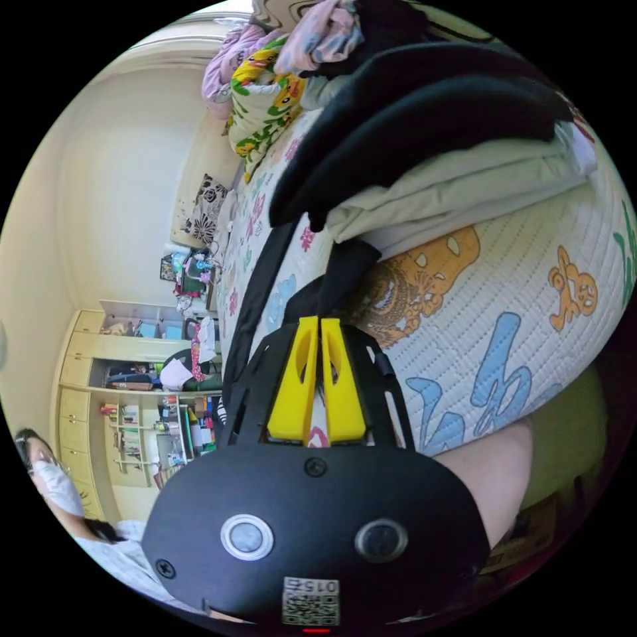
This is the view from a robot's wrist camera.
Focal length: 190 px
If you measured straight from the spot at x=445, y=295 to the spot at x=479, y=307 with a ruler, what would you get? Estimated: 0.030 m.
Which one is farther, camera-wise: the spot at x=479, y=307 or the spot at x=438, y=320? The spot at x=438, y=320 is further.
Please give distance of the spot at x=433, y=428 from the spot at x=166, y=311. Looks like 3.162 m.
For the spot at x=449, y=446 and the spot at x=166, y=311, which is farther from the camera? My answer is the spot at x=166, y=311.
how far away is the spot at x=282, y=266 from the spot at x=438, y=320 Around 0.318 m.
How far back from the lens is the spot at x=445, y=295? 0.133 m from the camera.
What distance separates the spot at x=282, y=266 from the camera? 0.373 m or so.
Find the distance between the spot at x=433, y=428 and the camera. Close to 0.131 m.
